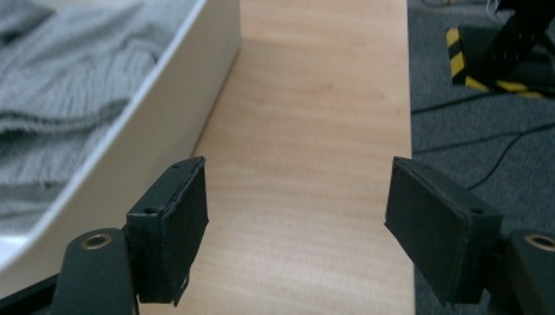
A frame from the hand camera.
**Question:** the depth at point x=520, y=65?
**Answer:** 112 cm.

**Question:** How far is point x=451, y=99 located from point x=212, y=101?
**Answer:** 109 cm.

**Question:** From where the camera stands, is point x=451, y=99 or point x=226, y=34 closer?
**Answer:** Point x=226, y=34.

**Question:** whether point x=454, y=238 is farther from the viewer than point x=7, y=194
**Answer:** No.

**Question:** Please identify which of point x=212, y=101 and point x=484, y=234 is nearest the camera.
**Answer:** Point x=484, y=234.

